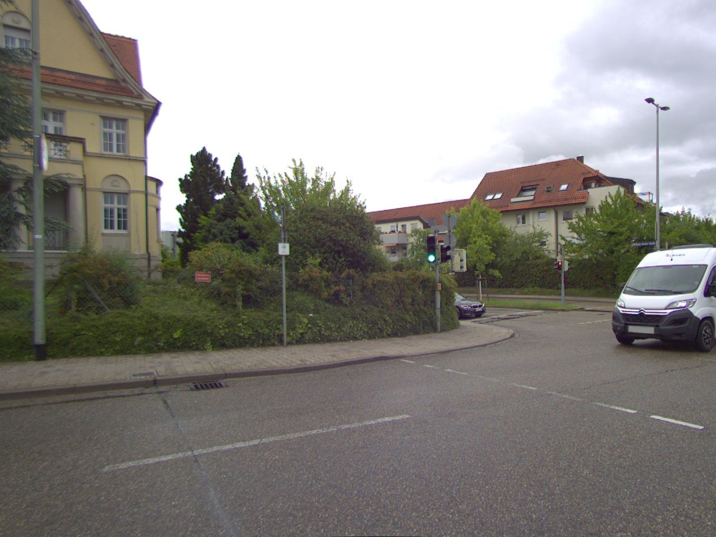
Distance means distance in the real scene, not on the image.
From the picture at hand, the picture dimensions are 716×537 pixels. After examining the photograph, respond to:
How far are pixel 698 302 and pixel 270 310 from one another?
10.0 meters

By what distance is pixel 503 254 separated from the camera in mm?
41439

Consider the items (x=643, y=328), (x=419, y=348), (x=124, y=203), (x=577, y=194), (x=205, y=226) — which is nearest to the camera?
(x=419, y=348)

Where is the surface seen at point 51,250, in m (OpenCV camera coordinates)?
(-11.65, -0.66, 17.52)

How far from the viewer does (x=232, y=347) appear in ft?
30.2

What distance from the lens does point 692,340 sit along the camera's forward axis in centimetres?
1090

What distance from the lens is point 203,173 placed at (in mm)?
22149

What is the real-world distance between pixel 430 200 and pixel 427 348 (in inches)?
2152

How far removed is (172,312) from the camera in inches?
351

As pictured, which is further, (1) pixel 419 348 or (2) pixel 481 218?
(2) pixel 481 218

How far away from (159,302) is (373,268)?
6.01 metres

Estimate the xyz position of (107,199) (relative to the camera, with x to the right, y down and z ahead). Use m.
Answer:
(-13.26, -3.52, 24.25)

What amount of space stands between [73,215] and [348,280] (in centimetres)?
1288

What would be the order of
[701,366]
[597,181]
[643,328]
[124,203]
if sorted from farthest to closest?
[597,181]
[124,203]
[643,328]
[701,366]

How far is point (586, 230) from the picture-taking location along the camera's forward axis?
35.2 meters

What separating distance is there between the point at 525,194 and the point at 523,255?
28.8 feet

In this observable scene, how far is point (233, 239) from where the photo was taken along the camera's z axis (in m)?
18.7

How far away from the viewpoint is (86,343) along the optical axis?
821cm

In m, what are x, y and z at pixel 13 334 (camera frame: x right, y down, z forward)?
(-5.79, 1.07, 7.76)

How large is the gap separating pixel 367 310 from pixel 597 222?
29.3 meters

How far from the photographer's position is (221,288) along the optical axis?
9343mm

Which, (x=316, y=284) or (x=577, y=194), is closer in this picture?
(x=316, y=284)

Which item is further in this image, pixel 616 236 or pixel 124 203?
pixel 616 236
